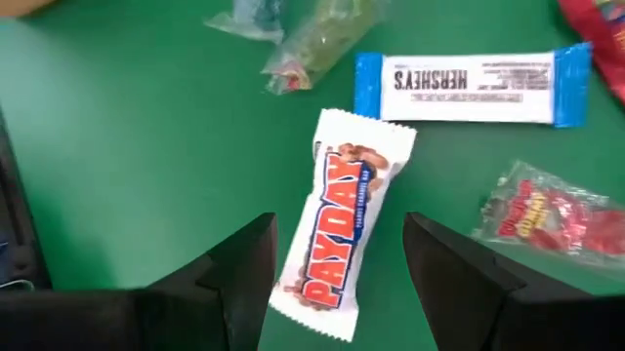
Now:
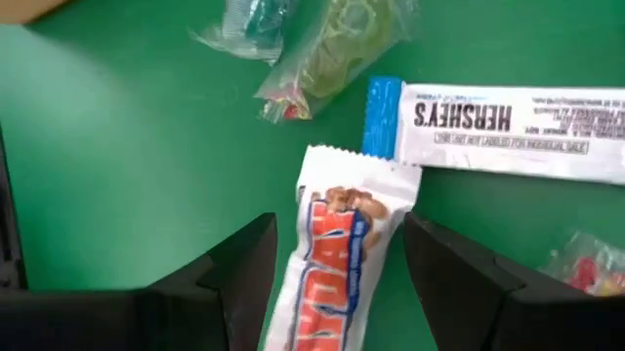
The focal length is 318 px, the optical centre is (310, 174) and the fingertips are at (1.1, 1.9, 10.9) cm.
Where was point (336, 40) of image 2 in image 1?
[328, 23]
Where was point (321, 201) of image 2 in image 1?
[335, 153]
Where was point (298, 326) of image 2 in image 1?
[312, 252]
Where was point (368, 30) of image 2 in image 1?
[353, 14]
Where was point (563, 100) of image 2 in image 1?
[503, 64]
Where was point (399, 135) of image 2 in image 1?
[383, 97]
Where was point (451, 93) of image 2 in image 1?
[421, 62]
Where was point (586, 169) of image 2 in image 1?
[521, 113]
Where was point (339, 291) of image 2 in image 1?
[347, 224]
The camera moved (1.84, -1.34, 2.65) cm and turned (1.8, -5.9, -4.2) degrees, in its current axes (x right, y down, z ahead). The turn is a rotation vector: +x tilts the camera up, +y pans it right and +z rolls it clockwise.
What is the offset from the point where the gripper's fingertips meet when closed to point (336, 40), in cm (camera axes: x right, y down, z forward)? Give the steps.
Match in image 1: (328, 23)
Lens distortion: small
Corrected for the turn = (328, 23) rotated by (-1.8, 5.9, 4.2) degrees = (371, 36)
Shift in x = 371 − 336 = 35 px
Pixels from centre = 371 − 310 = 61 px
Depth = (focal length × move right − pixels from centre × move ahead) / shift = (318 × 1.84 − 61 × 2.65) / 35 = (585.12 − 161.65) / 35 = 423.47 / 35 = 12.1 cm
Right of the camera = (x − centre x) × depth / focal length = (336 − 310) × 12.1 / 318 = 1.0 cm
Down from the camera = (y − centre y) × depth / focal length = (40 − 174) × 12.1 / 318 = -5.1 cm
From the fingertips = (right, down, depth) − fingertips = (1.0, -5.1, 12.1) − (1.1, 1.9, 10.9) = (-0.1, -7.0, 1.2) cm
Is that point where the fingertips would close? no
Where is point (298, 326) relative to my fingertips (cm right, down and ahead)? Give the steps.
Match in image 1: (312, 252)
Lens distortion: small
Corrected for the turn = (312, 252) rotated by (-1.8, 5.9, 4.2) degrees = (339, 264)
Shift in y = 264 − 326 = -62 px
Pixels from centre = 264 − 174 = 90 px
Depth = (focal length × move down − pixels from centre × move ahead) / shift = (318 × (-1.34) − 90 × 2.65) / (-62) = (-426.12 − 238.5) / (-62) = -664.62 / (-62) = 10.7 cm
Right of the camera = (x − centre x) × depth / focal length = (298 − 310) × 10.7 / 318 = -0.4 cm
Down from the camera = (y − centre y) × depth / focal length = (326 − 174) × 10.7 / 318 = 5.1 cm
From the fingertips = (right, down, depth) − fingertips = (-0.4, 5.1, 10.7) − (1.1, 1.9, 10.9) = (-1.5, 3.2, -0.2) cm
Is that point where the fingertips would close? no
